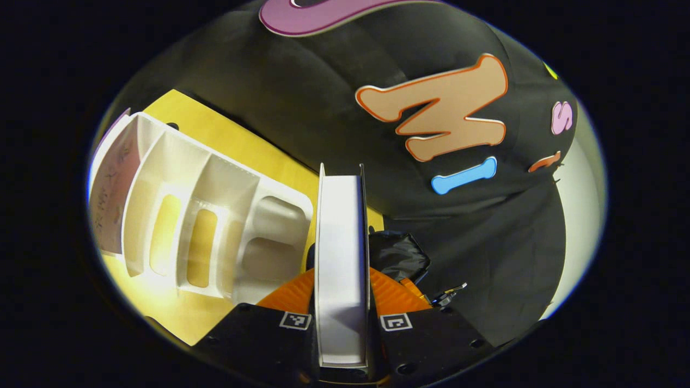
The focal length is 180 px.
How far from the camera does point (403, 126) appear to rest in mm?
346

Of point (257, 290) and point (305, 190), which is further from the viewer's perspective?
point (305, 190)

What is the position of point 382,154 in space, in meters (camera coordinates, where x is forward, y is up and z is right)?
(0.454, 0.123, 0.102)

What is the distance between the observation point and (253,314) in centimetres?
5.8

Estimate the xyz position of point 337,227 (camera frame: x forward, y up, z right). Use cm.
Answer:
(11.8, -2.7, -0.5)

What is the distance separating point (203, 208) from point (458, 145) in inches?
25.39

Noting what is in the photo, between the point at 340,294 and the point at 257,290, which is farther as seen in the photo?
the point at 257,290

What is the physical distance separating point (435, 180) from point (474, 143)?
229 millimetres

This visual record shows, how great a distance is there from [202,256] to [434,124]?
0.604 meters

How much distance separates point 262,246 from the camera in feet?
0.811

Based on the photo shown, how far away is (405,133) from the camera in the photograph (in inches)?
14.45

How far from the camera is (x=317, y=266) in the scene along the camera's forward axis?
105 mm

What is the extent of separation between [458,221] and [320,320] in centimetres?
100.3

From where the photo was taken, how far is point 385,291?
3.76 inches

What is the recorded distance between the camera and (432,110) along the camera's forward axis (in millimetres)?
286

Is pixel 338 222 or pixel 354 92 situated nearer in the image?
pixel 338 222

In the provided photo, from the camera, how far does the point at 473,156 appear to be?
1.332 ft
